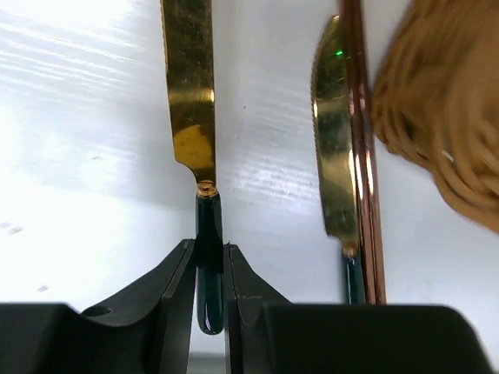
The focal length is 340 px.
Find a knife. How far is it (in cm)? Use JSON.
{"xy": [329, 84], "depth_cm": 13.9}
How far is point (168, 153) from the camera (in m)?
0.149
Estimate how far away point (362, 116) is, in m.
0.147
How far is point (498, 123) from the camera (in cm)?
9.0
